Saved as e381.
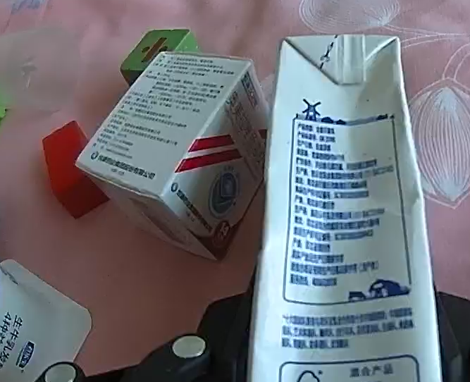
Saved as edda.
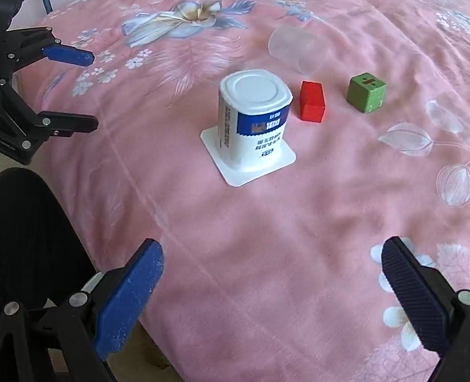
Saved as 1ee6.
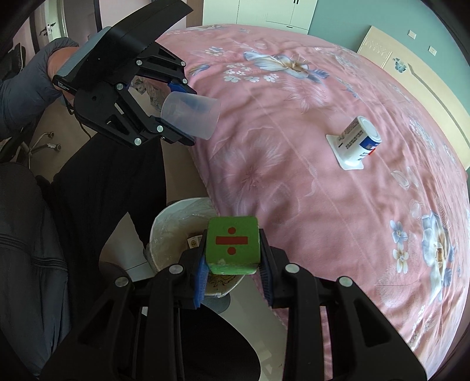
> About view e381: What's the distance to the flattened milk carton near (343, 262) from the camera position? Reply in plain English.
The camera is separated from the flattened milk carton near (343, 262) by 8.5cm.
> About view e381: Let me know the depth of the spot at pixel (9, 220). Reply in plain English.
The depth of the spot at pixel (9, 220) is 19.3cm.
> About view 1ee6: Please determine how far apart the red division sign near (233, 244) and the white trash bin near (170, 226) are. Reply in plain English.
The Euclidean distance from the red division sign near (233, 244) to the white trash bin near (170, 226) measures 43.0cm.
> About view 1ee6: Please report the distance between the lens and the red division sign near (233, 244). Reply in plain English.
The red division sign near (233, 244) sits 9.3cm from the camera.
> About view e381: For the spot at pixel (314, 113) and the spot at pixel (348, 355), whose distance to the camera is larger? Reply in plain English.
Of the two, the spot at pixel (314, 113) and the spot at pixel (348, 355), the farther is the spot at pixel (314, 113).
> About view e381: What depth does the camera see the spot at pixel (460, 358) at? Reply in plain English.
Measured from the camera, the spot at pixel (460, 358) is 6.9cm away.
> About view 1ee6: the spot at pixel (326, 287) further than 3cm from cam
Yes.
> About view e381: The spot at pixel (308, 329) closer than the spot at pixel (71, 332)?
Yes.
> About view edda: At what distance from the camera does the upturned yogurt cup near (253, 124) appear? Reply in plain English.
The range from the camera to the upturned yogurt cup near (253, 124) is 17.0cm.
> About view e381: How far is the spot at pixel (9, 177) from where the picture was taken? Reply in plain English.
The estimated depth of the spot at pixel (9, 177) from the camera is 21.2cm.
